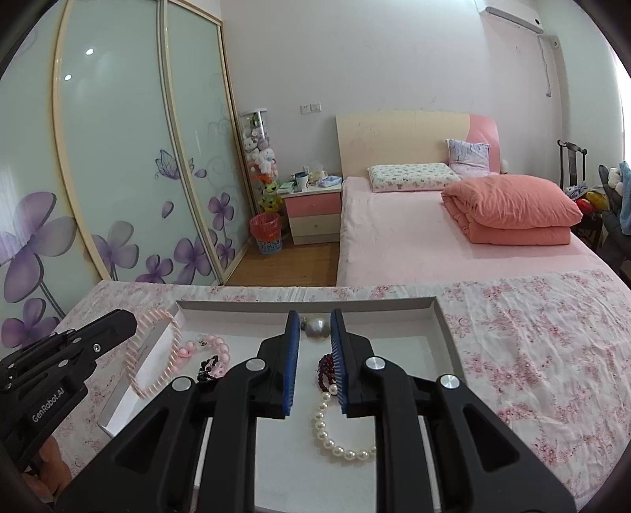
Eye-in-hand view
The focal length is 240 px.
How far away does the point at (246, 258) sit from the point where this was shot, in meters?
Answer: around 2.027 meters
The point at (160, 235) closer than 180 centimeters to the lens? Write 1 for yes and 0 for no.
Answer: 1
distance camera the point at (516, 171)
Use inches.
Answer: around 67.8 inches
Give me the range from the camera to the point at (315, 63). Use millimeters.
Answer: around 1587 millimeters
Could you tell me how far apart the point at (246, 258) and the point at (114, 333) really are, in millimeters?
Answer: around 1974 millimeters
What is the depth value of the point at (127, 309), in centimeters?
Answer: around 34.5 centimeters
